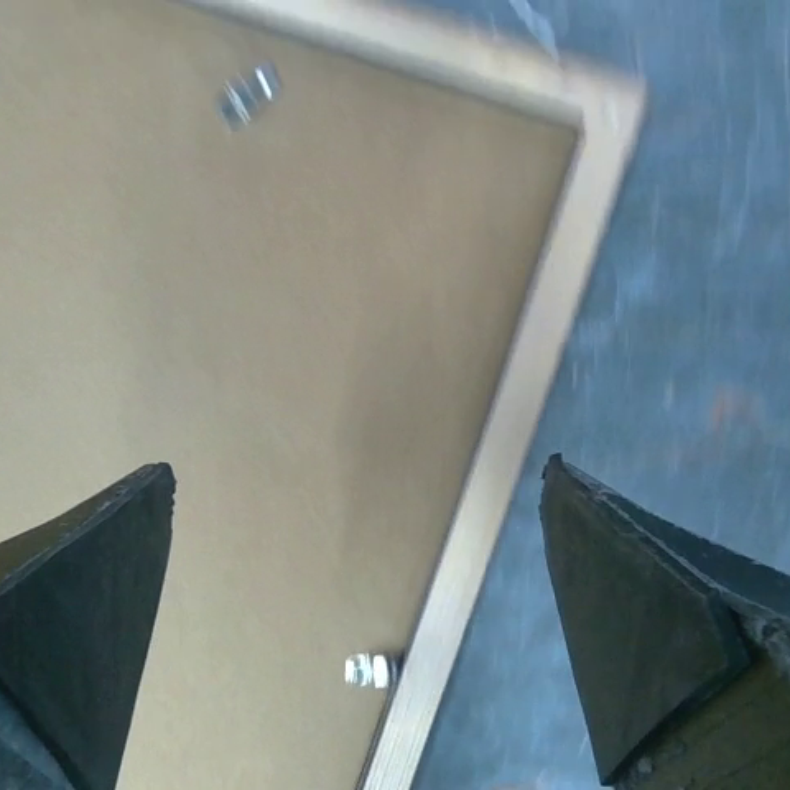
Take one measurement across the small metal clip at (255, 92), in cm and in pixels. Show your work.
True span ≈ 2.2 cm
Endpoints: (220, 111), (279, 81)
Span in the image = √((279 - 220)² + (111 - 81)²) = 66 px
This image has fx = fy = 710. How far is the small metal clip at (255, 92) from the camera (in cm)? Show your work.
Depth = focal length × true span / span in the image = 710 × 2.2 / 66 = 23.7 cm
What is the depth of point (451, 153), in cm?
23.4
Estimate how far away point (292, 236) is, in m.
0.24
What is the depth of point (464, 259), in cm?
23.7
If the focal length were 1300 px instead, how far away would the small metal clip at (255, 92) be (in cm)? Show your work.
Depth = focal length × true span / span in the image = 1300 × 2.2 / 66 = 43.3 cm
